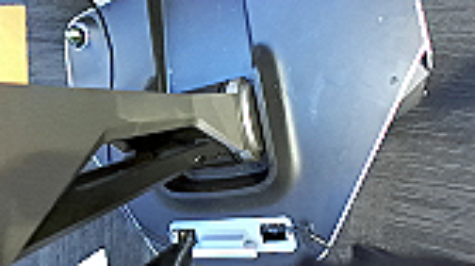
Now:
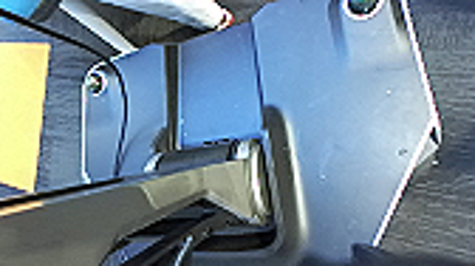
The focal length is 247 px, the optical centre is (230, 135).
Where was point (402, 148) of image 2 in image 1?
[394, 77]
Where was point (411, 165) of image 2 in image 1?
[400, 94]
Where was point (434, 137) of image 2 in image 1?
[425, 63]
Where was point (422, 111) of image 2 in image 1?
[414, 36]
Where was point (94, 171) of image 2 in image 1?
hidden
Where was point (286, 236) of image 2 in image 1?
[279, 169]
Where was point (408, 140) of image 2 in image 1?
[399, 67]
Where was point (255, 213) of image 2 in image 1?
[247, 147]
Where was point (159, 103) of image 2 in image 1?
[146, 52]
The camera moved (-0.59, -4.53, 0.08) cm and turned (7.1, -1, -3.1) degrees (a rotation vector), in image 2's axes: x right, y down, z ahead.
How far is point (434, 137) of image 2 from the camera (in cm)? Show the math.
Match in image 1: (425, 63)
Lens distortion: small
With the camera's turn undone = (425, 63) rotated by (-7.1, 1, 3.1) degrees = (430, 105)
Parallax in y = 105 - 137 = -32 px
Pixels from centre = 105 - 135 = -30 px
Depth = (focal length * move down - pixels from centre * move ahead) / parallax = (247 * (-4.53) - (-30) * 0.08) / (-32) = (-1118.91 - (-2.4)) / (-32) = -1116.51 / (-32) = 34.9 cm
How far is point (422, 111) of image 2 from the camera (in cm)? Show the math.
Match in image 1: (414, 36)
Lens distortion: small
With the camera's turn undone = (414, 36) rotated by (-7.1, 1, 3.1) degrees = (418, 79)
Parallax in y = 79 - 111 = -32 px
Pixels from centre = 79 - 135 = -56 px
Depth = (focal length * move down - pixels from centre * move ahead) / parallax = (247 * (-4.53) - (-56) * 0.08) / (-32) = (-1118.91 - (-4.48)) / (-32) = -1114.43 / (-32) = 34.8 cm
